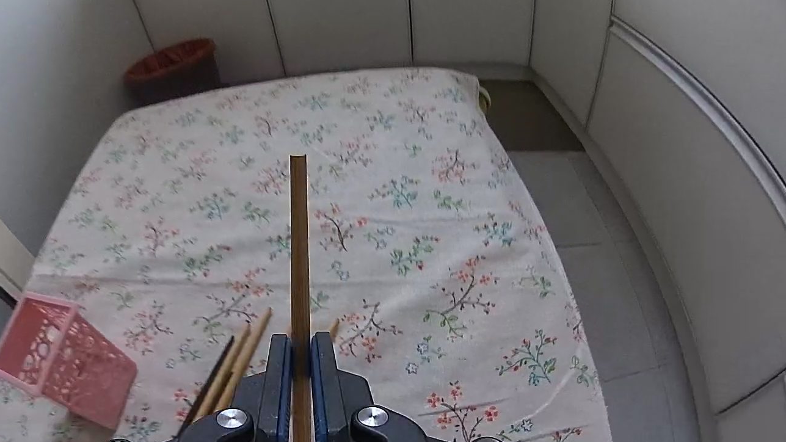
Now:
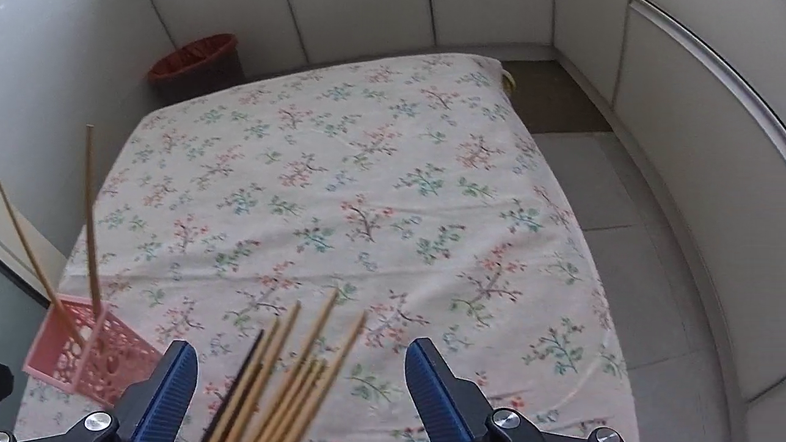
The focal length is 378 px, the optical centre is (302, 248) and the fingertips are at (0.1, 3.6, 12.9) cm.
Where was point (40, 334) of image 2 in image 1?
[6, 334]
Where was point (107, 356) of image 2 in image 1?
[74, 358]
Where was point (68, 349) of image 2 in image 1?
[34, 350]
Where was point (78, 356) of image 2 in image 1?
[44, 357]
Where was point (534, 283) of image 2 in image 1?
[507, 295]
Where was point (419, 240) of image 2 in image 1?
[393, 250]
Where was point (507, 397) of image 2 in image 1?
[482, 407]
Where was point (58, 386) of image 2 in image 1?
[23, 387]
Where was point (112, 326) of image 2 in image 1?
[80, 328]
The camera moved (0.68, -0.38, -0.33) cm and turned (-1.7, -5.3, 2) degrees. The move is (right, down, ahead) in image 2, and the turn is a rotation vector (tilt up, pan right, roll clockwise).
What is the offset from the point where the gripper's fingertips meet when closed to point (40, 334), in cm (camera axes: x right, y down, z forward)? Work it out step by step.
Match in image 1: (6, 334)
Lens distortion: too large to triangulate
Depth by eye: about 25.4 cm
Right of the camera: about -21.8 cm
Down from the camera: about 7.2 cm
From the fingertips = (right, down, depth) - fingertips = (-21.8, 7.2, 25.4) - (0.1, 3.6, 12.9) = (-21.9, 3.6, 12.5) cm
Would the fingertips close on that exact spot? no
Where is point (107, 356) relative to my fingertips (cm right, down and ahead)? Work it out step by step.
Match in image 1: (74, 358)
Lens distortion: too large to triangulate
Depth by eye: about 25.3 cm
Right of the camera: about -14.9 cm
Down from the camera: about 8.2 cm
From the fingertips = (right, down, depth) - fingertips = (-14.9, 8.2, 25.3) - (0.1, 3.6, 12.9) = (-15.0, 4.6, 12.4) cm
Would the fingertips close on that exact spot? no
